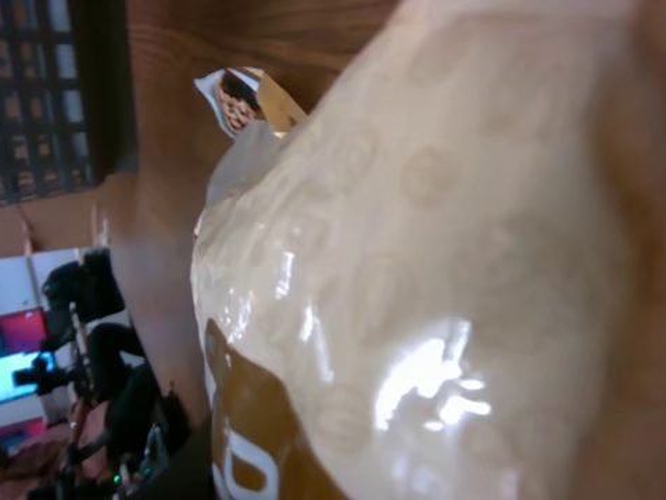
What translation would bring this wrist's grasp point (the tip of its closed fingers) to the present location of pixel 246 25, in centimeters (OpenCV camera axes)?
(-4.1, -13.5, 10.6)

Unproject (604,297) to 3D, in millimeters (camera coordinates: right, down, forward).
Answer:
(43, 8, 70)

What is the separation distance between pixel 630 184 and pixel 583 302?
0.022m

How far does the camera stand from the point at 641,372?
71mm

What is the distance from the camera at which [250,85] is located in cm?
19.5

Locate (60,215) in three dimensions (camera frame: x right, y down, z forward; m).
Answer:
(-0.437, -0.054, 0.728)

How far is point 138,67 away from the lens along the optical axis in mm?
385

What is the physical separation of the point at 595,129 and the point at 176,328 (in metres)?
0.400

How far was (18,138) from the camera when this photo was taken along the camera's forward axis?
377 mm

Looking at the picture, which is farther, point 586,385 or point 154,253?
point 154,253

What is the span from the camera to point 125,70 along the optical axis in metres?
0.415

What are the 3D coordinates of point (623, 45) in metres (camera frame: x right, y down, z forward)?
(0.049, -0.035, 0.074)

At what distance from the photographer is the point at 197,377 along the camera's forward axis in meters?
0.376

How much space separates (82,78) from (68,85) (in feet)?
0.042

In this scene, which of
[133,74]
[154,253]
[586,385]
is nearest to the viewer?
[586,385]

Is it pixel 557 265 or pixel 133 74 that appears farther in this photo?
pixel 133 74

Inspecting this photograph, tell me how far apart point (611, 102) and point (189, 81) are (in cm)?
25.6

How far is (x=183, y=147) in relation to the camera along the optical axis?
0.308 meters

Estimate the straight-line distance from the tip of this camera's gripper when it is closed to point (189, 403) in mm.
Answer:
364

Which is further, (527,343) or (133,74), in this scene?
(133,74)

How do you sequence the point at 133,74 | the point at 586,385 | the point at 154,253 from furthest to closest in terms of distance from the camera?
the point at 154,253 → the point at 133,74 → the point at 586,385

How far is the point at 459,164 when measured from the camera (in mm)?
78

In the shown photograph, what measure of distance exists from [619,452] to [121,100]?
1.508ft

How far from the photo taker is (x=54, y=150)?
39.8cm

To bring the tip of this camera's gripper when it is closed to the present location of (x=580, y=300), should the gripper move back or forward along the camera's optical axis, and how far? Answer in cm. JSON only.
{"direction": "back", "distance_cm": 2.5}

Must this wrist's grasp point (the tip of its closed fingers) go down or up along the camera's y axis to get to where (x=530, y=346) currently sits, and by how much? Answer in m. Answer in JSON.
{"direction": "up", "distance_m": 0.019}
